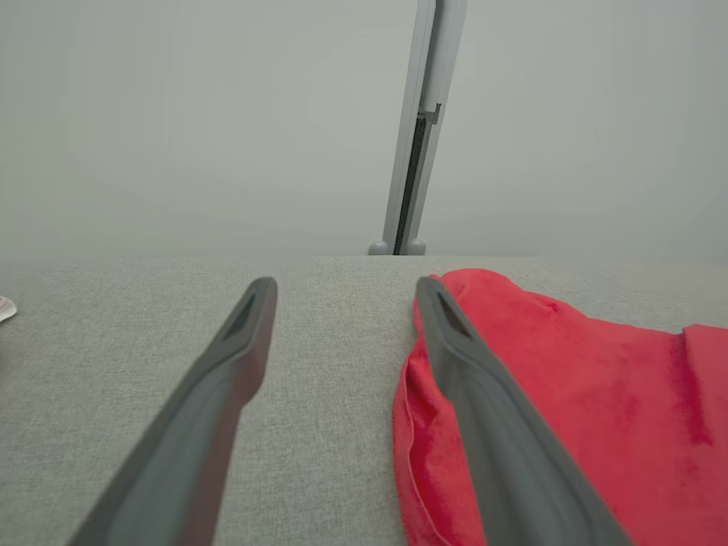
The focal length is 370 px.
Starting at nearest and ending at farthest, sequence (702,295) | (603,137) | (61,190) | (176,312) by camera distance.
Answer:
(176,312) → (702,295) → (61,190) → (603,137)

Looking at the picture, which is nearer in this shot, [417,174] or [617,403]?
[617,403]

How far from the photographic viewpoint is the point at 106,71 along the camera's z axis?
0.497m

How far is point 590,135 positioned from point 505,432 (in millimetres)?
823

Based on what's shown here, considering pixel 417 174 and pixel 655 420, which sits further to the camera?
pixel 417 174

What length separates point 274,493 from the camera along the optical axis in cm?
17.7

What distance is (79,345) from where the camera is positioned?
247 millimetres

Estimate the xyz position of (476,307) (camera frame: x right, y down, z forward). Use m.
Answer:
(0.074, 0.023, 0.246)

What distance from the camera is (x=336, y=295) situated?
0.335 metres

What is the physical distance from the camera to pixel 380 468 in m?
0.194

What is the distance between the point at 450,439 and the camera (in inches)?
7.42

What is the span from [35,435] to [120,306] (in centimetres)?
12.1

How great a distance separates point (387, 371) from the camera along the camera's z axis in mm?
253

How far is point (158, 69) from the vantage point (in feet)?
1.678

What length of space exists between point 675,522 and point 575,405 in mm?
64

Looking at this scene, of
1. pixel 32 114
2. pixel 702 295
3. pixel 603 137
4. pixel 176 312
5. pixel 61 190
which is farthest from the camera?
pixel 603 137

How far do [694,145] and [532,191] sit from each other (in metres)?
0.369

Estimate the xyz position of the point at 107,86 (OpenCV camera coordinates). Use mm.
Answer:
(-367, -267, 507)

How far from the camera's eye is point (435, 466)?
0.589ft

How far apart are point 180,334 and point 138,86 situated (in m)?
0.445

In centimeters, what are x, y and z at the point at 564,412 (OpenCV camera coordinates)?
(11.0, 7.7, 20.5)

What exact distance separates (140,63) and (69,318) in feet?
1.356

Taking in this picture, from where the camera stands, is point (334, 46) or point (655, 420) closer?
point (655, 420)
